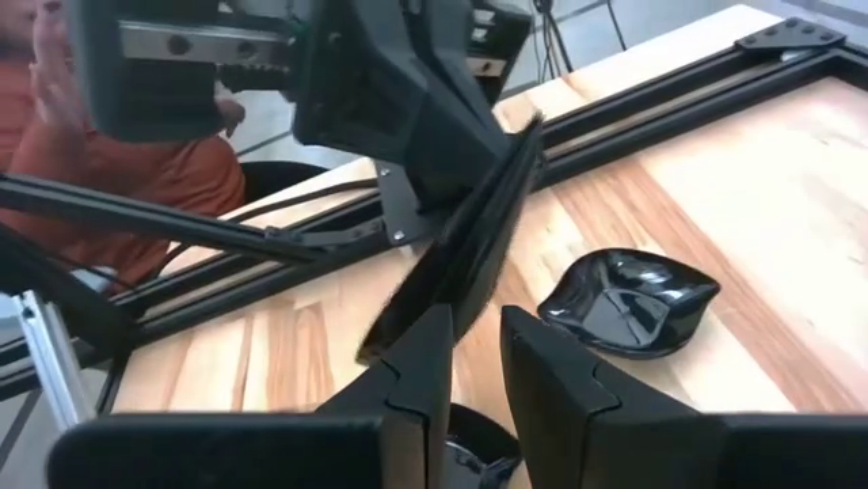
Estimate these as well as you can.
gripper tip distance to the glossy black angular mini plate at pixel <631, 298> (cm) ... 22.3
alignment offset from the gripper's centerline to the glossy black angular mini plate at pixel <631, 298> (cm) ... right 12.1; down 8.1
